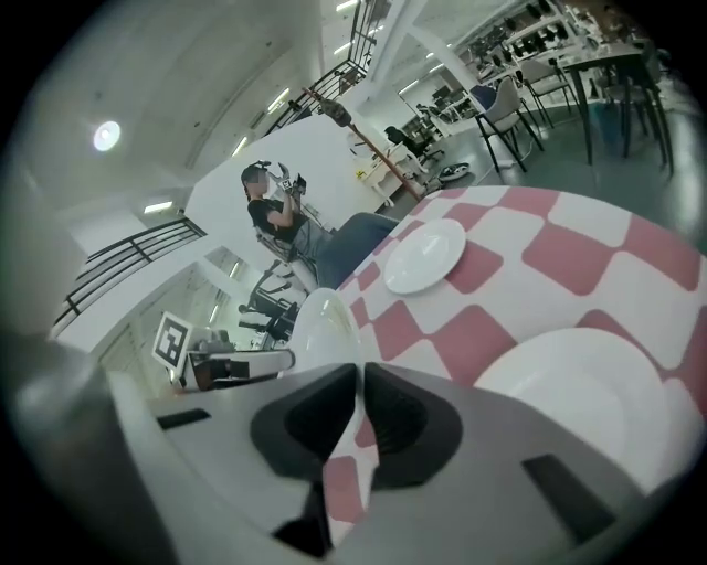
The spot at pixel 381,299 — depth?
29.1 centimeters.
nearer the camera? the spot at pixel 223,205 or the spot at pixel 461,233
The spot at pixel 461,233.
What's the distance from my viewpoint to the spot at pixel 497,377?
9.4 centimeters.
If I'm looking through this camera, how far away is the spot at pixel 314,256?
130.2 centimeters.
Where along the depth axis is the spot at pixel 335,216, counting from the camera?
323.4 centimeters.
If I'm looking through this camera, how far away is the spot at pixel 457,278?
19.1 centimeters.
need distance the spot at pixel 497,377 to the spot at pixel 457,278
12.5 centimeters.
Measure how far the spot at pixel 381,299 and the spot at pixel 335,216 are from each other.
328.2 centimeters.
